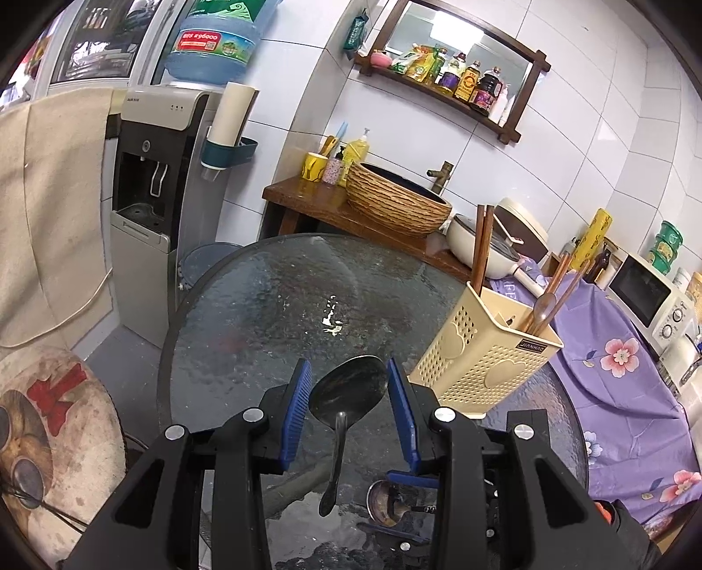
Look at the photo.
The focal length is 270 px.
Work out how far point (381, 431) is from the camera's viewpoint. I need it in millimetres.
263 mm, roughly.
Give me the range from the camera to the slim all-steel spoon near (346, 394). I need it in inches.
Somewhere near 4.6 in.
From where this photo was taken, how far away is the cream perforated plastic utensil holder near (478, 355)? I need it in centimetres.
Depth: 22.8 cm.
